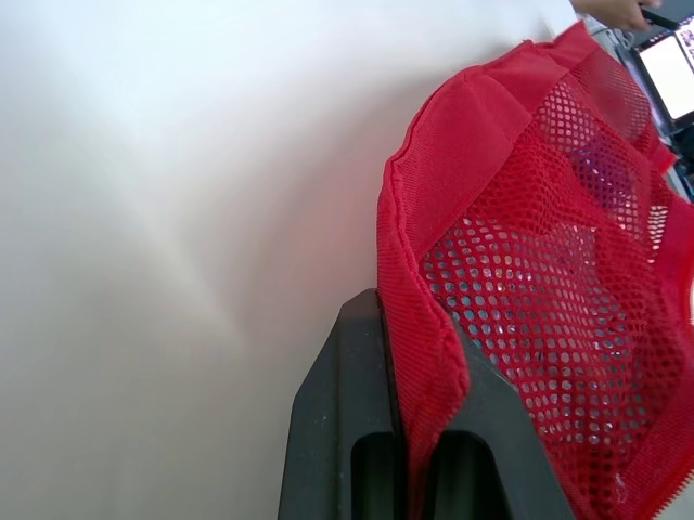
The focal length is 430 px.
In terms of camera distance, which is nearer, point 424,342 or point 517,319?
point 424,342

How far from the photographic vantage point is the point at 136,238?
0.255 feet

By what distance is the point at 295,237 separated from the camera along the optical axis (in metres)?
0.10

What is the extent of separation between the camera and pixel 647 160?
0.716 ft

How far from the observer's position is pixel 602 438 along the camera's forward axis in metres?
0.12

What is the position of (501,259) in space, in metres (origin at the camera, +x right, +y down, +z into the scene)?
(0.042, -0.001, 0.118)

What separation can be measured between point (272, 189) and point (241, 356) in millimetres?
39

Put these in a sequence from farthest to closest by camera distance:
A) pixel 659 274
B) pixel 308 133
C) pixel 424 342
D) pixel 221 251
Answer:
1. pixel 659 274
2. pixel 308 133
3. pixel 221 251
4. pixel 424 342

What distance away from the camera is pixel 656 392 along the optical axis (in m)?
0.14

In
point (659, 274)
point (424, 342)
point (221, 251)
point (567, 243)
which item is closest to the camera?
point (424, 342)

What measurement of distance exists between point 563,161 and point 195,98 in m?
0.14

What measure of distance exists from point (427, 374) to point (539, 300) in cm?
7.4

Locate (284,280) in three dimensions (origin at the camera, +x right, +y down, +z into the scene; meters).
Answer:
(-0.014, 0.003, 0.093)

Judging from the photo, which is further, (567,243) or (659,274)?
(659,274)

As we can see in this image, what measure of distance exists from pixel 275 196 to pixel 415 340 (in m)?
0.05

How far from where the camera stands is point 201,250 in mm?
84

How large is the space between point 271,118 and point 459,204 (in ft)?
0.18

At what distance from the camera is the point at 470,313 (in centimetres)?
11.0

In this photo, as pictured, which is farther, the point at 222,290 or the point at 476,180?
the point at 476,180

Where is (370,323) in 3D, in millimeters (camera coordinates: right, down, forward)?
(4, 10, 71)

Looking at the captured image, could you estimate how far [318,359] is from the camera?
67 mm

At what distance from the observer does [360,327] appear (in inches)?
2.77

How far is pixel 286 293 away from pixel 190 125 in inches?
1.65
